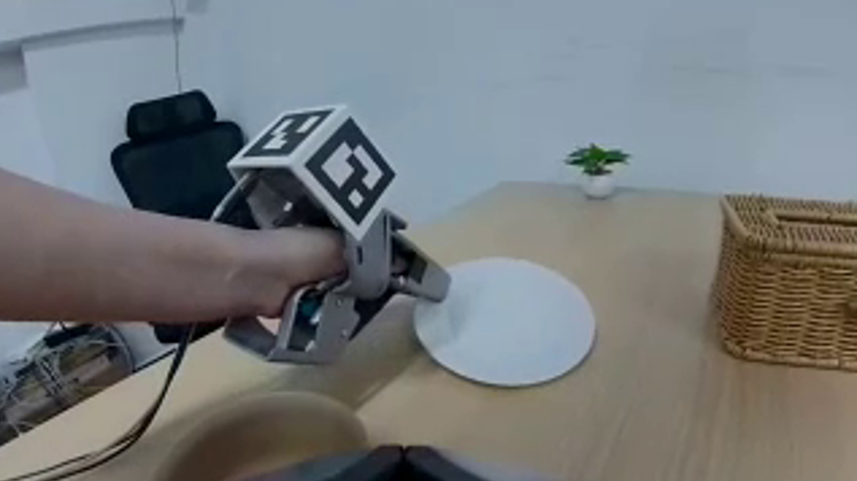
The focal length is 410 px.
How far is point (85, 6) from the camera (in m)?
1.202
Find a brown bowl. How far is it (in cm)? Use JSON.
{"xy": [244, 439], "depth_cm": 22.7}
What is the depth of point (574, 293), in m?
0.364
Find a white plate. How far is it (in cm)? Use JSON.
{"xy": [509, 322], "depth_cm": 34.0}
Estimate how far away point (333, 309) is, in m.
0.263
